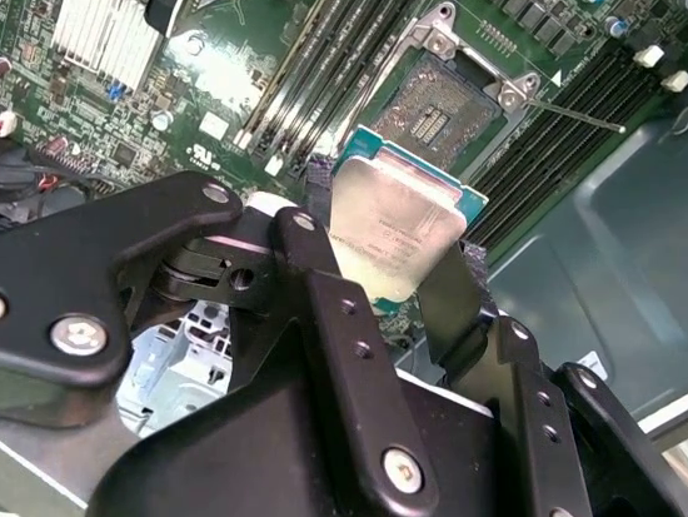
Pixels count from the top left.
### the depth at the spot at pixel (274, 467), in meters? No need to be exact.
Maybe 0.06 m.

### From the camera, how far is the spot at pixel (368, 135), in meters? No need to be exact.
0.14 m.

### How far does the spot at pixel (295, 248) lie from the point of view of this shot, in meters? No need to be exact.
It's roughly 0.10 m from the lens.

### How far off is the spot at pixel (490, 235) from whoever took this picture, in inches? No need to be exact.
The spot at pixel (490, 235) sits about 12 in away.

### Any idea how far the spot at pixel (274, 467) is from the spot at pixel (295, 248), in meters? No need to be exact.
Best guess: 0.05 m.

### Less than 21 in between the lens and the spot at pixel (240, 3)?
Yes

